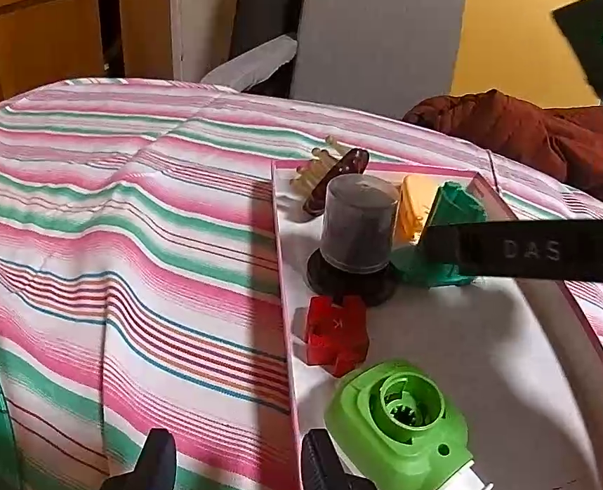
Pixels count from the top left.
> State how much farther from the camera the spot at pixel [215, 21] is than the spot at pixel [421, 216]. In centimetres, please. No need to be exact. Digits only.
98
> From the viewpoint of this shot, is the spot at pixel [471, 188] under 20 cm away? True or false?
false
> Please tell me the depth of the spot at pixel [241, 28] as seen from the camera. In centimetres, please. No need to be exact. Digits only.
108
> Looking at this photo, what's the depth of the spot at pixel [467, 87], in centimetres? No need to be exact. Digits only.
93
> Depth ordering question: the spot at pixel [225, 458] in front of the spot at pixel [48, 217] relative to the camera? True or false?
true
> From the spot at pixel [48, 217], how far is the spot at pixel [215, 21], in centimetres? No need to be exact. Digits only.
122
